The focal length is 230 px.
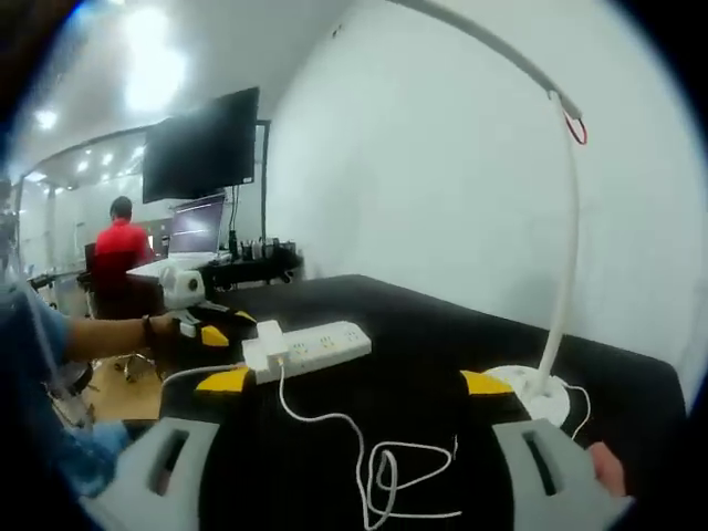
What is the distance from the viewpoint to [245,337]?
0.405 meters

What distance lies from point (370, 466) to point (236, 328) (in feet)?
1.264

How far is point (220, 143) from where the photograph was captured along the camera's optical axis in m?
0.630

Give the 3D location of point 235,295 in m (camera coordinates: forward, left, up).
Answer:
(0.691, 0.398, -0.088)

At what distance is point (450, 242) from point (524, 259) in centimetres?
22.3

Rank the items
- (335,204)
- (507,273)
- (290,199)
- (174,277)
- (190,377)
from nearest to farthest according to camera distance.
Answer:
(190,377)
(174,277)
(507,273)
(335,204)
(290,199)

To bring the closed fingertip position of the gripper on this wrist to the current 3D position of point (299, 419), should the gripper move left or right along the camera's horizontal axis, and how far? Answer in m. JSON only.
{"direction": "left", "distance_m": 0.076}

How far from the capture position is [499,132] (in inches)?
16.94

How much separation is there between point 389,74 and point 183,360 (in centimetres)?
110.8

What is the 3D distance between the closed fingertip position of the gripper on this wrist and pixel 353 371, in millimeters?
218

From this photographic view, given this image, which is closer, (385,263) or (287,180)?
(385,263)

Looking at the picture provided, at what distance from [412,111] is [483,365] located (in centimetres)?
77.0

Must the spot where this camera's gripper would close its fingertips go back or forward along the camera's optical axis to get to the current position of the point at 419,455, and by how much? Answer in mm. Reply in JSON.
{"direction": "forward", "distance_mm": 38}

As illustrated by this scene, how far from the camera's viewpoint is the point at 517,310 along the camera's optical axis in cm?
45.8

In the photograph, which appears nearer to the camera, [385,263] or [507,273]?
[507,273]

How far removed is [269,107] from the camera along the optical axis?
2.145 metres

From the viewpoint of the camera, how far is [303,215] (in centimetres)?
150.8

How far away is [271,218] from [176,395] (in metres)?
2.306

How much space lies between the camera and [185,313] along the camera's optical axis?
31.6 cm

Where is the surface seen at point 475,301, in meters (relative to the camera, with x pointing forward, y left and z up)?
(0.563, -0.318, -0.087)

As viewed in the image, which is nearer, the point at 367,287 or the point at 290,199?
the point at 367,287

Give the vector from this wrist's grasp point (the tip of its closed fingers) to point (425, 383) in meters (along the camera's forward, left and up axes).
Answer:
(0.156, -0.084, -0.102)

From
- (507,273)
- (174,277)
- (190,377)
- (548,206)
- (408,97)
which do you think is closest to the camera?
(190,377)

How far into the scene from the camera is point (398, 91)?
2.214ft

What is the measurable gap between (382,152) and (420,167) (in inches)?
8.46

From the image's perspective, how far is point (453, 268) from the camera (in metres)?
0.618

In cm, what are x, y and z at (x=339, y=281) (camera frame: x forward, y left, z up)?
(89.9, 6.6, -4.8)
